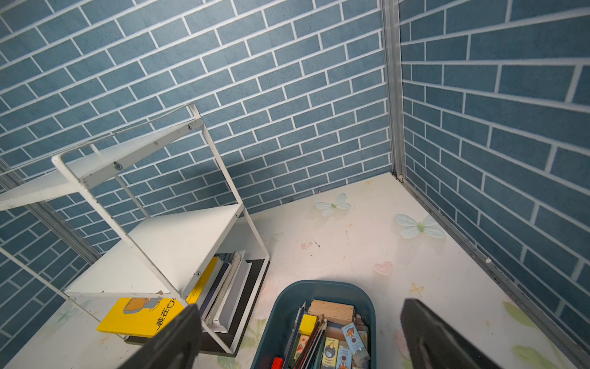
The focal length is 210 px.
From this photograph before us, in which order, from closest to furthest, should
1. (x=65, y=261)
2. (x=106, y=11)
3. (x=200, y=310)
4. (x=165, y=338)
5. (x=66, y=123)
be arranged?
(x=165, y=338), (x=200, y=310), (x=106, y=11), (x=66, y=123), (x=65, y=261)

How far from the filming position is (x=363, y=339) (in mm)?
312

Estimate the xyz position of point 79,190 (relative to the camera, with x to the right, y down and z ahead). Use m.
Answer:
(-0.220, 0.000, 0.208)

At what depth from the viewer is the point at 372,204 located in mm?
591

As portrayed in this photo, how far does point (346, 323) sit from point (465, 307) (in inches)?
7.65

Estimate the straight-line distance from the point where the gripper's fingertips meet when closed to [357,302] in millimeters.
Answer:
298

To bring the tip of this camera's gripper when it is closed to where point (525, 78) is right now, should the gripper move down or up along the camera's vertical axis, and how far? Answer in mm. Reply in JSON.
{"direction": "up", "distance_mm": 189}

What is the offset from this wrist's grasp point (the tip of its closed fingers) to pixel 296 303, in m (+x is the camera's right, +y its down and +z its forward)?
(-0.002, 0.143, 0.289)

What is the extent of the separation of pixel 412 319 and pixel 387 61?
65.2 centimetres

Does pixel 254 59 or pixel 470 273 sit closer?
pixel 470 273

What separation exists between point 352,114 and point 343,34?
0.648 feet

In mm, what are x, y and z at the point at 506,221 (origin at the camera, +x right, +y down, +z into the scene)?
(362, 49, 358)

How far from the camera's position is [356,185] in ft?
2.25

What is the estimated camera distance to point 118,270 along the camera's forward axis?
1.261 feet

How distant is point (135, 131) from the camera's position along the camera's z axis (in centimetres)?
64.9

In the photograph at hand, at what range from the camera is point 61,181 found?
0.23 meters

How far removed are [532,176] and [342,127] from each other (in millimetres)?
446

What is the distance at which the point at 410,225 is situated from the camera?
1.627 ft

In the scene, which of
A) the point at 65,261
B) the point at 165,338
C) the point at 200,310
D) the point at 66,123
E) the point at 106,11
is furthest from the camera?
the point at 65,261

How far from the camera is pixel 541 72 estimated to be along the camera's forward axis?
0.25 meters

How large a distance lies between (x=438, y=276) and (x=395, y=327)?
126 mm

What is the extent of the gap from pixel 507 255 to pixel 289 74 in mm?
614

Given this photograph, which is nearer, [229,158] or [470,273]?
[470,273]

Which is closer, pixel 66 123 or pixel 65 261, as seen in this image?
pixel 66 123

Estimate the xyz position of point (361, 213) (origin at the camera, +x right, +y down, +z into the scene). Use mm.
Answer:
(179, 59, 577)

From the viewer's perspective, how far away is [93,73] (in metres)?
0.57

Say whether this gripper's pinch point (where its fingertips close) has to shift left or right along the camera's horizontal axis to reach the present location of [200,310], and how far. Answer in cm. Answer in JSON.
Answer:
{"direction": "left", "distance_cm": 17.4}
